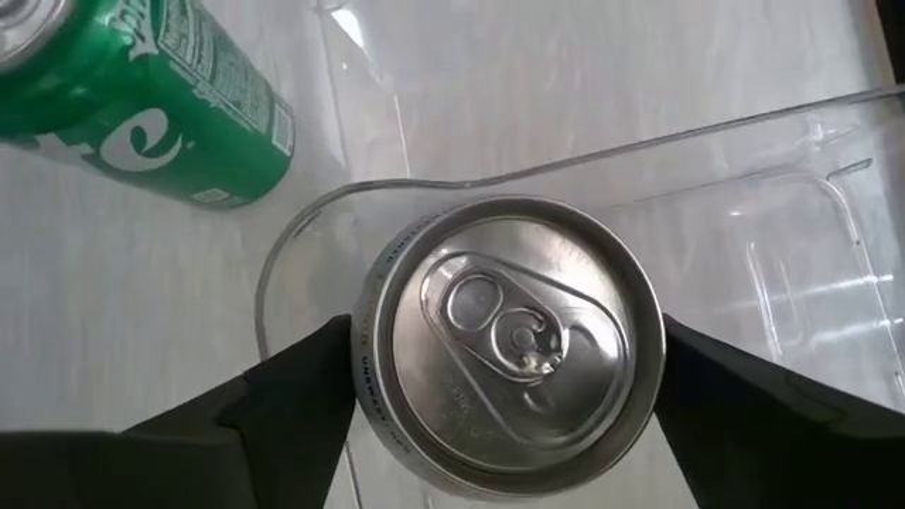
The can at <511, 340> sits 21mm from the gripper's fingertips.
